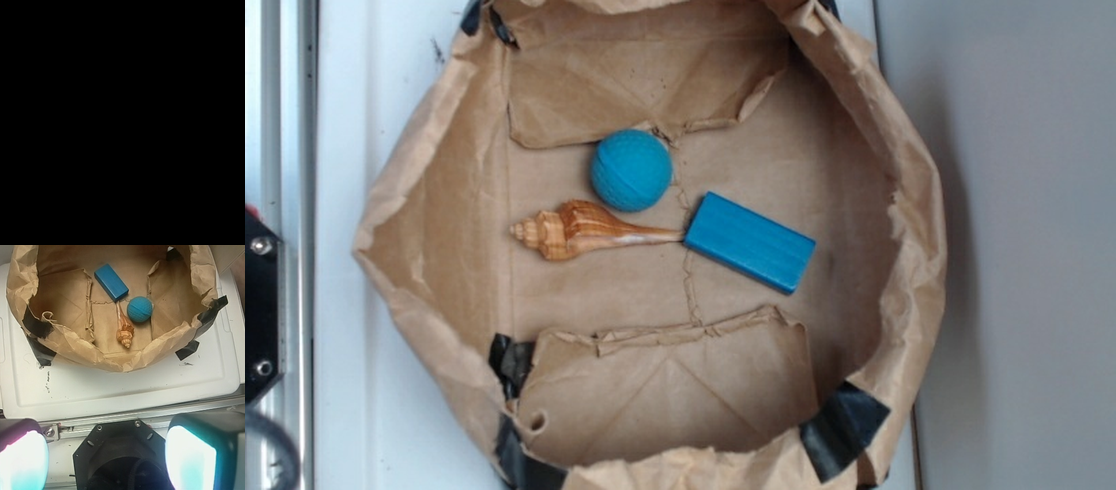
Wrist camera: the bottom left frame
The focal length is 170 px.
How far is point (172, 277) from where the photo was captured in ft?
0.98

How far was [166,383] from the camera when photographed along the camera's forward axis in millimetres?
291

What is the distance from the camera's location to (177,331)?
174 mm

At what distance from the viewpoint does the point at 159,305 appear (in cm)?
30.0

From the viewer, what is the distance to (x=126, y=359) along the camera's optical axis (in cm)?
27.9

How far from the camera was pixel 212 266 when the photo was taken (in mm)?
204

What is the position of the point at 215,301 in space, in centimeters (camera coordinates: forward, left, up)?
(17.9, -9.6, 6.8)

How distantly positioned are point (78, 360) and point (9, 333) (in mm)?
186

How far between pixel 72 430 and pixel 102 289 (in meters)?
0.25

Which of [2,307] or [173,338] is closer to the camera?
[173,338]

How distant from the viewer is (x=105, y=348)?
28.5 cm

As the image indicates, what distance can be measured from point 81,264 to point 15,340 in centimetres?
17.8

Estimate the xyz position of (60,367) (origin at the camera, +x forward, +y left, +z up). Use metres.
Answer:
(0.275, 0.104, 0.000)

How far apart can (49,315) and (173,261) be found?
0.813ft

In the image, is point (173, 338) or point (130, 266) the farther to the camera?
point (130, 266)

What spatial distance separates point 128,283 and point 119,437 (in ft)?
0.85

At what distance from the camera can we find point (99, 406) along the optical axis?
0.28 meters

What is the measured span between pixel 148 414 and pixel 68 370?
0.498 ft

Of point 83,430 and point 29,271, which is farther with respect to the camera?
point 83,430

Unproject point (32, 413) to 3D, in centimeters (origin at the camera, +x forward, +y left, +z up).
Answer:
(26.4, 15.1, -7.8)

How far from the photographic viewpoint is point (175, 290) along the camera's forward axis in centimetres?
30.2
